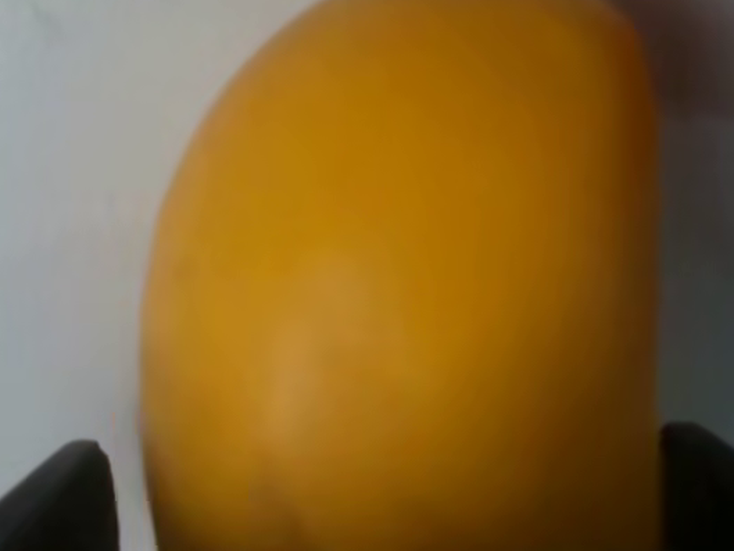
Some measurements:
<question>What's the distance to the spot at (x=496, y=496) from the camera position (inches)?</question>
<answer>Looks like 3.2 in.</answer>
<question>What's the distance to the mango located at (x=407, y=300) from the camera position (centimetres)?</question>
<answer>Its depth is about 8.0 cm.</answer>
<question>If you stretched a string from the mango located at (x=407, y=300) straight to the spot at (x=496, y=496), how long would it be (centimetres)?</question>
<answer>2.1 cm or so.</answer>
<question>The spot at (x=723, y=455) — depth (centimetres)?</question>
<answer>About 10.8 cm.</answer>
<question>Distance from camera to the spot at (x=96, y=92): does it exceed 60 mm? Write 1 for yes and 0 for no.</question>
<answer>1</answer>
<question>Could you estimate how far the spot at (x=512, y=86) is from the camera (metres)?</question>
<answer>Approximately 0.082 m.</answer>
